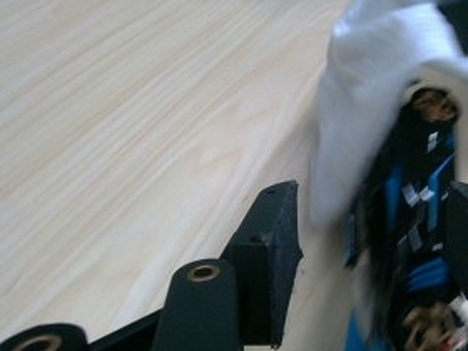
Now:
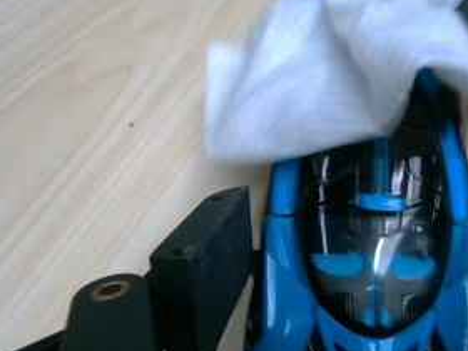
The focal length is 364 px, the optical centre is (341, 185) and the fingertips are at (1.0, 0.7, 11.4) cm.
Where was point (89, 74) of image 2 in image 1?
[211, 156]
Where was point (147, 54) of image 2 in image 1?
[251, 141]
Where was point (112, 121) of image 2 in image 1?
[231, 194]
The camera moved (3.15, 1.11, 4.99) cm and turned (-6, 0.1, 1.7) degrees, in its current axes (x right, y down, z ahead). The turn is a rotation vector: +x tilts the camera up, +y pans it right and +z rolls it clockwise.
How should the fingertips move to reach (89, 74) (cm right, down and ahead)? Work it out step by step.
Match in image 1: (211, 156)
Lens distortion: small
Corrected for the turn = (211, 156) rotated by (6, -0.1, -1.7) degrees = (207, 121)
Disparity in x = 207 − 89 = 118 px
Pixels from centre = 207 − 341 = -134 px
Depth = (focal length × move right − pixels from centre × move ahead) / disparity = (364 × 3.15 − (-134) × 4.99) / 118 = (1146.6 − (-668.66)) / 118 = 1815.26 / 118 = 15.4 cm
Right of the camera ≈ -10.8 cm
Down from the camera ≈ -4.8 cm
From the fingertips = (right, down, depth) − fingertips = (-10.8, -4.8, 15.4) − (1.0, 0.7, 11.4) = (-11.8, -5.5, 4.0) cm
Between the fingers? no
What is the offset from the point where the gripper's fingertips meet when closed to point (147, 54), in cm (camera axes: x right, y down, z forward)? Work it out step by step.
Match in image 1: (251, 141)
Lens distortion: small
Corrected for the turn = (251, 141) rotated by (6, -0.1, -1.7) degrees = (247, 104)
Disparity in x = 247 − 147 = 100 px
Pixels from centre = 247 − 341 = -94 px
Depth = (focal length × move right − pixels from centre × move ahead) / disparity = (364 × 3.15 − (-94) × 4.99) / 100 = (1146.6 − (-469.06)) / 100 = 1615.66 / 100 = 16.2 cm
Right of the camera = (x − centre x) × depth / focal length = (147 − 341) × 16.2 / 364 = -8.6 cm
Down from the camera = (y − centre y) × depth / focal length = (54 − 185) × 16.2 / 364 = -5.8 cm
From the fingertips = (right, down, depth) − fingertips = (-8.6, -5.8, 16.2) − (1.0, 0.7, 11.4) = (-9.6, -6.5, 4.8) cm
Between the fingers? no
